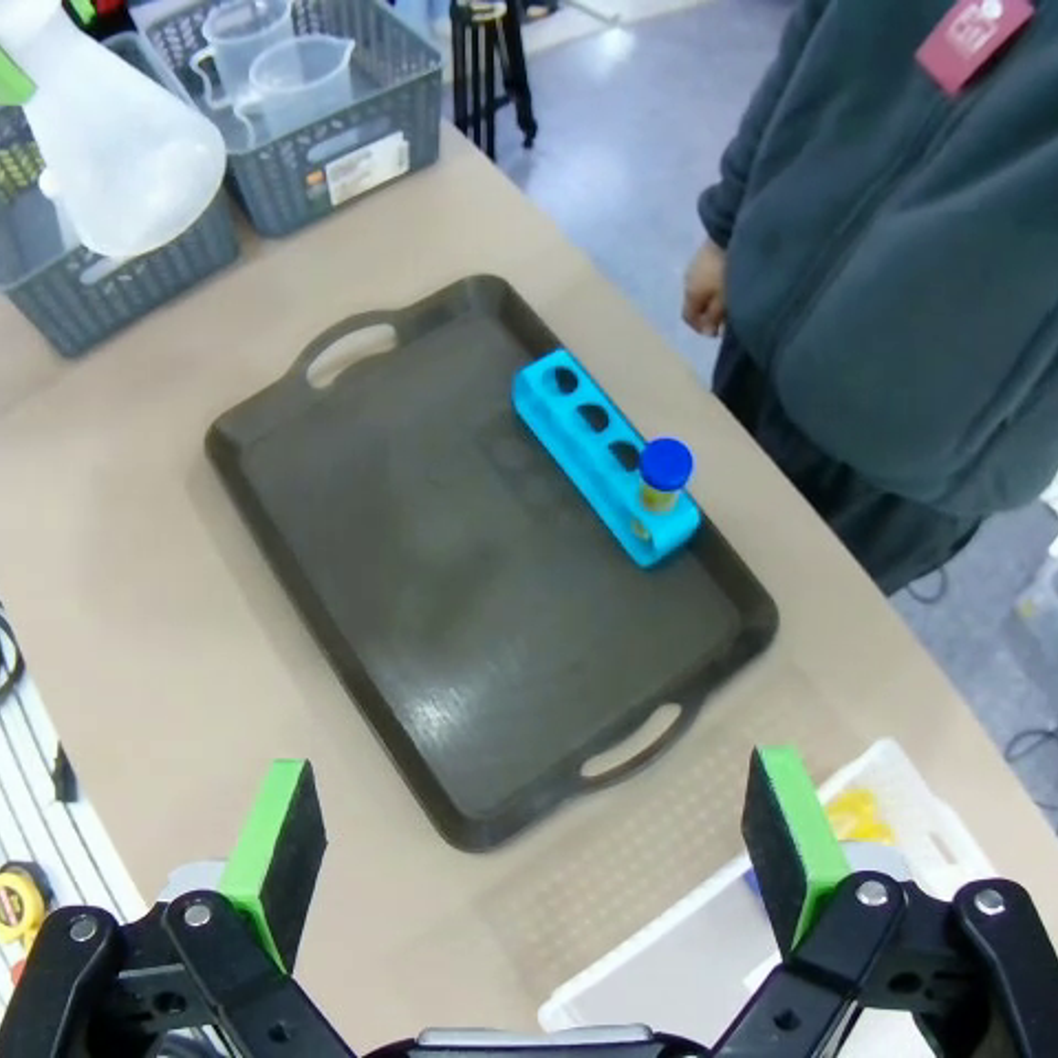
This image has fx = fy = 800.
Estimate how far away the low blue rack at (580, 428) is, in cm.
59.1
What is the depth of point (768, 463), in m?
0.629
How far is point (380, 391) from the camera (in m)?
0.641
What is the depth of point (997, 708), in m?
1.441
